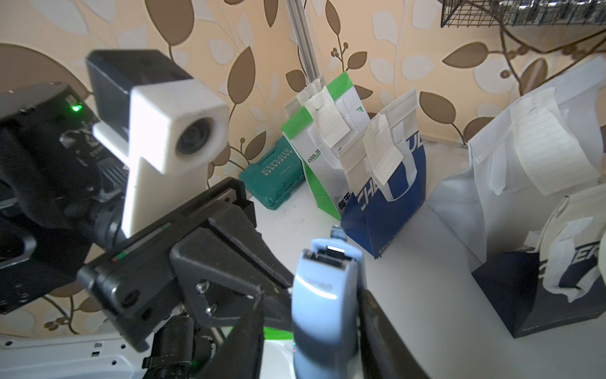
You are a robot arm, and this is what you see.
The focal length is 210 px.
* **end-effector offset to the stapler at pixel (323, 295) (centimeters; use signs: + is right and down and forward):** [0.5, -1.7, -0.8]
* **the navy bag at pixel (524, 295) side-to-side offset (centimeters; count right as positive):** 29.7
* **distance from fingertips to the green bag at pixel (325, 184) (centimeters):** 37.8
* **the white bag at pixel (484, 196) left-right relation to gripper:** right
* **gripper tip distance to the blue bag at pixel (387, 210) (centimeters):** 36.2
